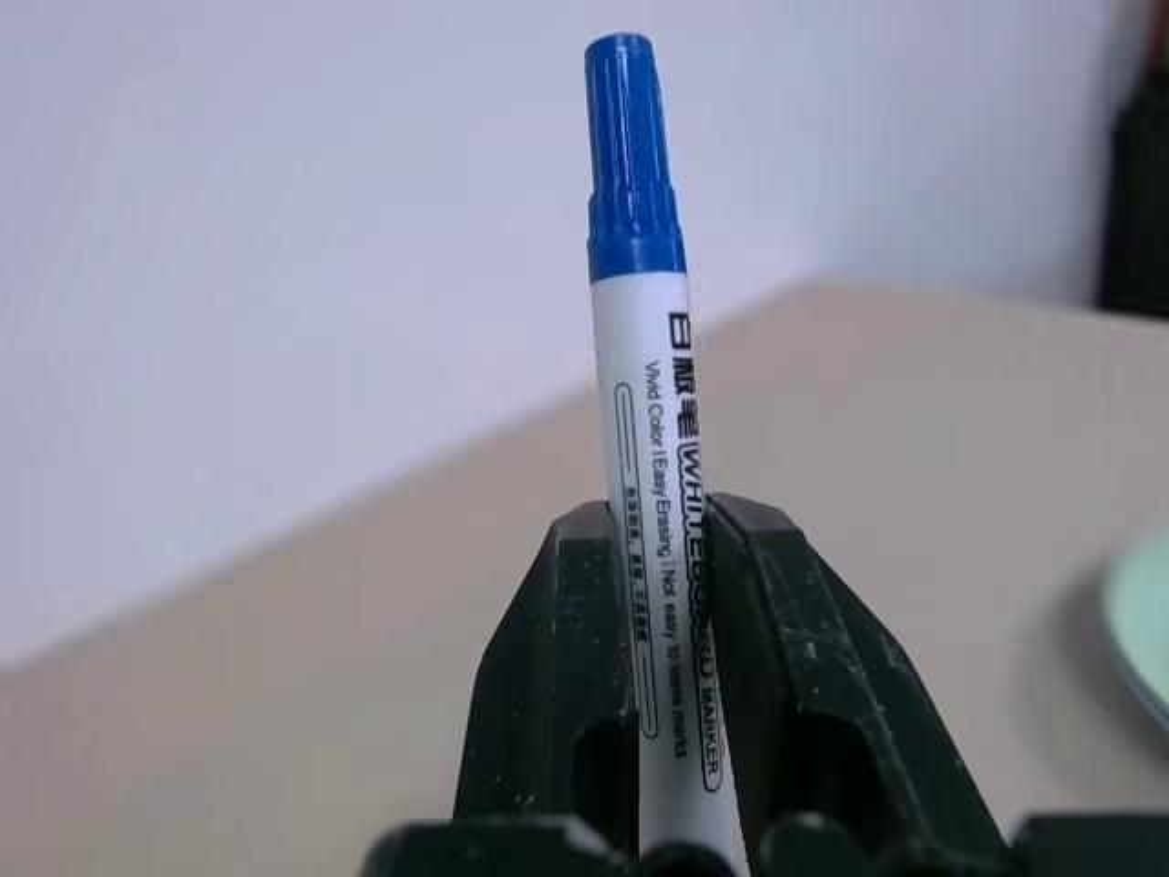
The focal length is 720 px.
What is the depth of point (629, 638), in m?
0.067
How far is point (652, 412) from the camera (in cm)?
9.2
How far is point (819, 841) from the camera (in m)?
0.056
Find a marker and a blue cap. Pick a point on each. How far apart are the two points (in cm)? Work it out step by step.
Marker: pixel (643, 329), depth ≈ 9.2 cm
Blue cap: pixel (634, 232), depth ≈ 9.2 cm
Difference in the image plane ≈ 1.2 cm
Depth difference = 9.2 - 9.2 = 0.0 cm
Distance = sqrt(difference in the image plane^2 + depth difference^2) = sqrt(1.2^2 + 0.0^2) = 1.2 cm
